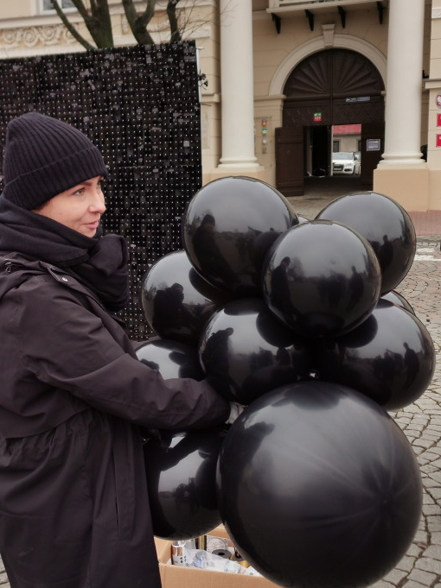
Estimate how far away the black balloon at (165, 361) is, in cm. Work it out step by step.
Opposite edges: (135, 352), (201, 367)
True size: about 21.6 cm
Size in pixels = sqrt((201 - 135)^2 + (367 - 352)^2) = 68 px
Focal length: about 670 px
Depth = focal length * true size / size in pixels = 670 * 21.6 / 68 = 212.8 cm
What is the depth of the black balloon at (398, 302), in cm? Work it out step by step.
Opposite edges: (381, 296), (414, 312)
True size: about 13.2 cm
Size in pixels = sqrt((414 - 381)^2 + (312 - 296)^2) = 37 px
Depth = focal length * true size / size in pixels = 670 * 13.2 / 37 = 239.0 cm
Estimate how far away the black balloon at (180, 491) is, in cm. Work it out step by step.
Opposite edges: (184, 433), (184, 540)
True size: about 29.3 cm
Size in pixels = 540 - 433 = 107 px
Depth = focal length * true size / size in pixels = 670 * 29.3 / 107 = 183.5 cm
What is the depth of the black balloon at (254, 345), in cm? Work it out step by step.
Opposite edges: (205, 376), (295, 337)
True size: about 26.9 cm
Size in pixels = sqrt((295 - 205)^2 + (376 - 337)^2) = 98 px
Depth = focal length * true size / size in pixels = 670 * 26.9 / 98 = 183.9 cm
